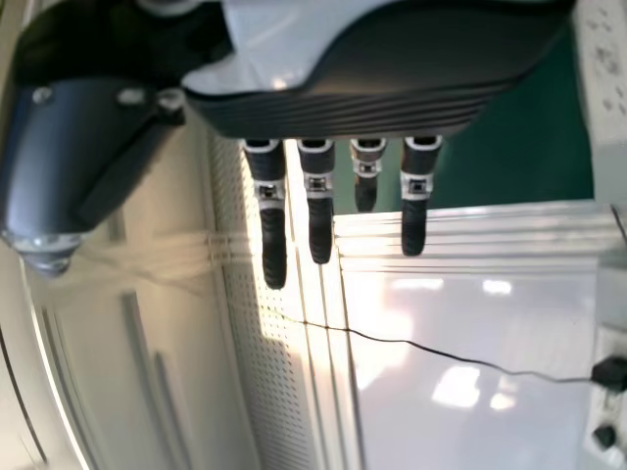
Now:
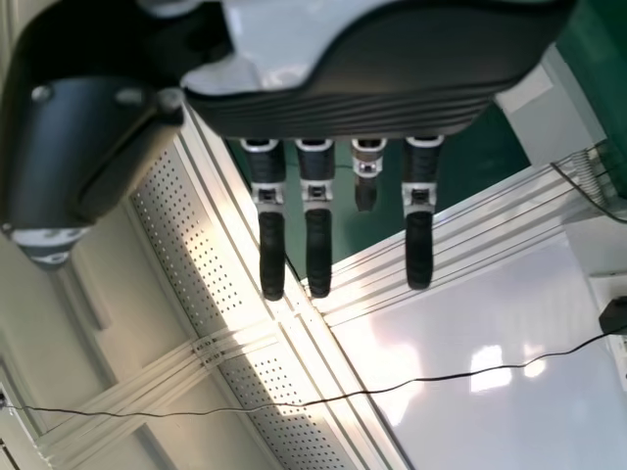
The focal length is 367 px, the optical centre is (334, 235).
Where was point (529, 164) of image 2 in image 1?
[592, 196]
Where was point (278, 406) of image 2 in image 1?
[262, 323]
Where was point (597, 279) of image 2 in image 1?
[606, 329]
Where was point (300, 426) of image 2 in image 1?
[274, 351]
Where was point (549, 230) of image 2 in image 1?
[582, 265]
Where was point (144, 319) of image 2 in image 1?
[172, 195]
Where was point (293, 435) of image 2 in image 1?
[264, 357]
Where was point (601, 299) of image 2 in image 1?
[602, 348]
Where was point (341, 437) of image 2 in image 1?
[307, 375]
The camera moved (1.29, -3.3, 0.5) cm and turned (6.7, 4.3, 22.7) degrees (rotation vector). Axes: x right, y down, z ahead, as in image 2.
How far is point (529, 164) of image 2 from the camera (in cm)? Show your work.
Same point in image 1: (592, 196)
Lens distortion: too large to triangulate
Depth ~ 53.3 cm
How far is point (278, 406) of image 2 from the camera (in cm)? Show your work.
Same point in image 1: (262, 323)
Lens distortion: too large to triangulate
Depth ~ 87.4 cm
